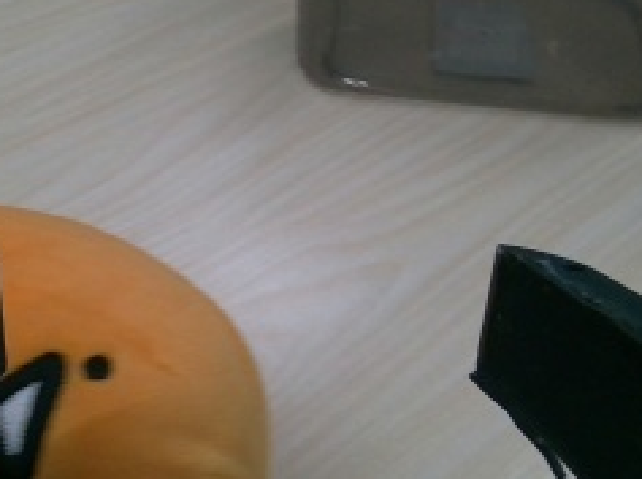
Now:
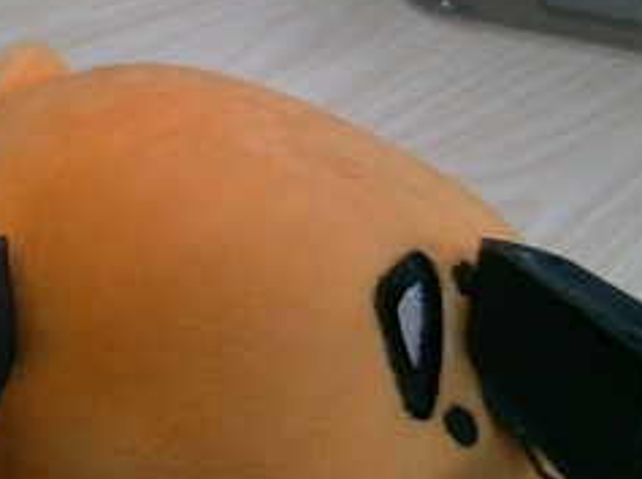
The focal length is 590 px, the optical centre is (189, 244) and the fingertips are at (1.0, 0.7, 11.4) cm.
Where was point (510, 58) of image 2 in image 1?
[397, 126]
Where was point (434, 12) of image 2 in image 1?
[330, 88]
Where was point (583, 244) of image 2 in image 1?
[440, 300]
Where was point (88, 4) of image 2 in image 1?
[24, 112]
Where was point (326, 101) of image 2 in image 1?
[219, 182]
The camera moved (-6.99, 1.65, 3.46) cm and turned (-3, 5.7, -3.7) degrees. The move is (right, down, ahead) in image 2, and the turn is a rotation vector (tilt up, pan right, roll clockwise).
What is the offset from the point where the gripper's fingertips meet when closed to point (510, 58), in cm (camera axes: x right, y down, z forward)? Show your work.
In image 1: (397, 126)
Lens distortion: small
Without the rotation = (397, 126) rotated by (3, -5.7, 3.7) degrees = (343, 109)
Shift in x = 343 - 510 = -167 px
Pixels from centre = 343 - 189 = 154 px
Depth = (focal length * move right - pixels from centre * move ahead) / shift = (590 * (-6.99) - 154 * 3.46) / (-167) = (-4124.1 - 532.84) / (-167) = -4656.94 / (-167) = 27.9 cm
Right of the camera ~ 15.4 cm
Down from the camera ~ -8.9 cm
Offset = (right, down, depth) - fingertips = (15.4, -8.9, 27.9) - (1.0, 0.7, 11.4) = (14.4, -9.6, 16.5) cm
Between the fingers? no
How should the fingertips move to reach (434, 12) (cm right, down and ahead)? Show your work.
In image 1: (330, 88)
Lens distortion: small
Without the rotation = (330, 88) rotated by (3, -5.7, 3.7) degrees = (281, 65)
Shift in x = 281 - 434 = -153 px
Pixels from centre = 281 - 189 = 92 px
Depth = (focal length * move right - pixels from centre * move ahead) / shift = (590 * (-6.99) - 92 * 3.46) / (-153) = (-4124.1 - 318.32) / (-153) = -4442.42 / (-153) = 29.0 cm
Right of the camera = (x - centre x) * depth / focal length = (434 - 189) * 29.0 / 590 = 12.0 cm
Down from the camera = (y - centre y) * depth / focal length = (12 - 244) * 29.0 / 590 = -11.4 cm
Offset = (right, down, depth) - fingertips = (12.0, -11.4, 29.0) - (1.0, 0.7, 11.4) = (11.0, -12.1, 17.6) cm
Between the fingers? no
